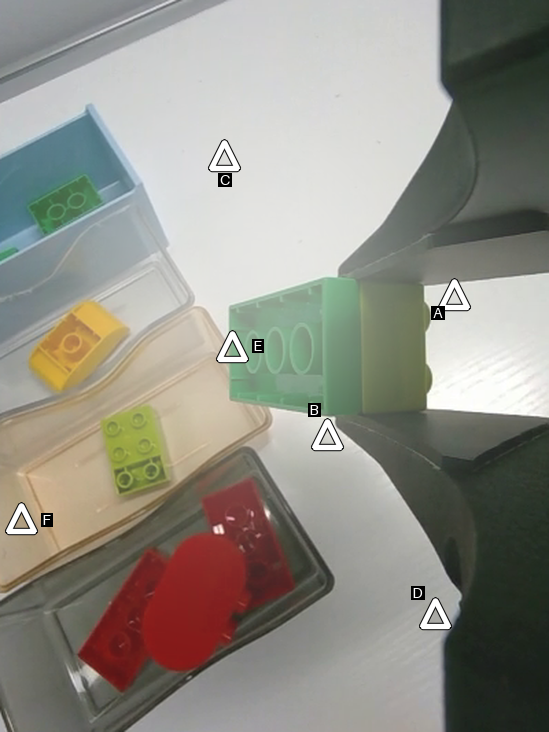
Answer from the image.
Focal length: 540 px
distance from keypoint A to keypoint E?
About 23.6 centimetres
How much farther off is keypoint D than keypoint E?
About 13.5 centimetres
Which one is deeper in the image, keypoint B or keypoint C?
Keypoint C
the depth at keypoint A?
About 36.4 centimetres
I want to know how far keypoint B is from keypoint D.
About 11.7 centimetres
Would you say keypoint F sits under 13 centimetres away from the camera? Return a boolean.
False
